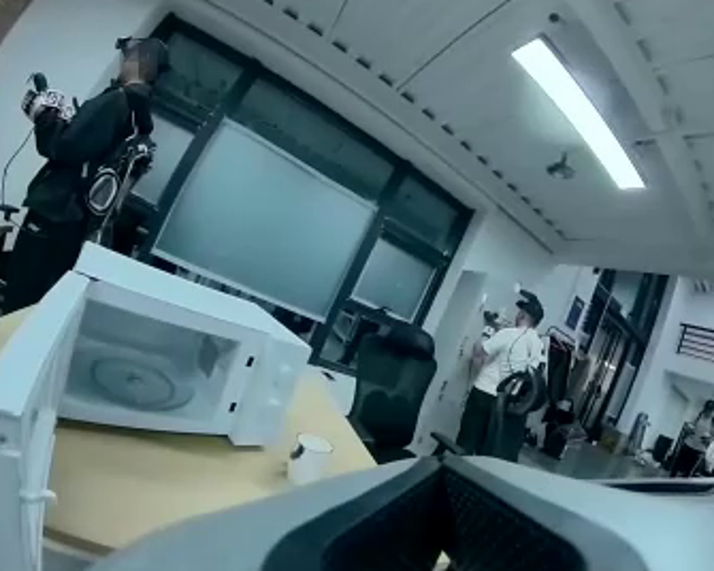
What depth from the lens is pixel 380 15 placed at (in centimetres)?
184.8

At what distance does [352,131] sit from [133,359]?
2798 mm

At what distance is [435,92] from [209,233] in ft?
7.05

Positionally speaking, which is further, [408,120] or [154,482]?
[408,120]

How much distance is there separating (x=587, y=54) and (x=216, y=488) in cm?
233.5

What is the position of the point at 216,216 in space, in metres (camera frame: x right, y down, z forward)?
(-1.180, -0.578, 2.661)

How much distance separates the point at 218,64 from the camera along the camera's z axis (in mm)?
2531

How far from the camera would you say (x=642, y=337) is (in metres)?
3.93

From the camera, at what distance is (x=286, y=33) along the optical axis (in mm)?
2239

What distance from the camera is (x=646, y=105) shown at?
1.11 metres

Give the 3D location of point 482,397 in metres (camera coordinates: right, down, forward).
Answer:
(0.886, 0.811, 2.097)

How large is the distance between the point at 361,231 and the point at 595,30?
7.825 feet

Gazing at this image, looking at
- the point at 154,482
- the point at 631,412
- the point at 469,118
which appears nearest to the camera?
the point at 154,482

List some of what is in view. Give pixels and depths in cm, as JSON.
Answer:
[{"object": "cup", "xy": [305, 452], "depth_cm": 56.8}, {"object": "microwave", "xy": [156, 356], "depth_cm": 70.2}]

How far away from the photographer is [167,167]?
8.179 ft

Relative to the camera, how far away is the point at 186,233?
260.2 cm

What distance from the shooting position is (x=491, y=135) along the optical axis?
2.46 meters

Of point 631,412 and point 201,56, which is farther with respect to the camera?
point 631,412
